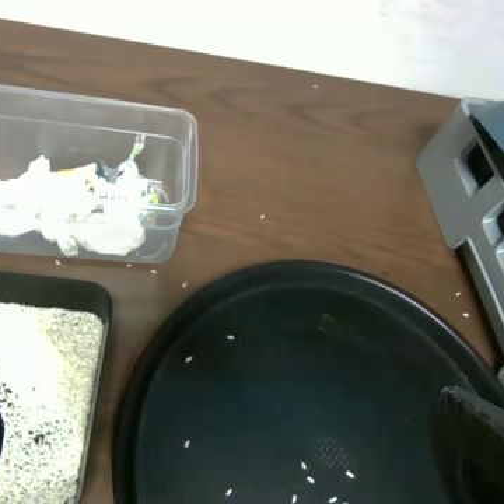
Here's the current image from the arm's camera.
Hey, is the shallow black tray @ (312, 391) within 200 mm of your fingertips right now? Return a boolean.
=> false
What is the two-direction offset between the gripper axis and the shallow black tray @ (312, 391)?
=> right: 84 mm and down: 217 mm
